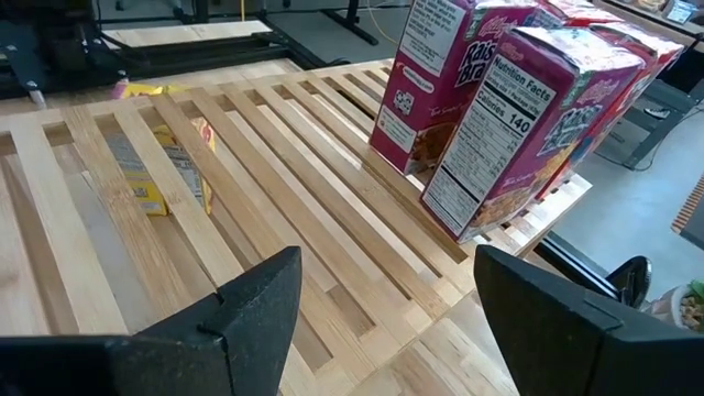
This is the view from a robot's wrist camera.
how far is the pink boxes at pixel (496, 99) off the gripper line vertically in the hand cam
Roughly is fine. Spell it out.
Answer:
Up four centimetres.
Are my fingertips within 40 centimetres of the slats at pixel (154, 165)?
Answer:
Yep.
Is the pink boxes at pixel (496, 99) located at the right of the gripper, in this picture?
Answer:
Yep.
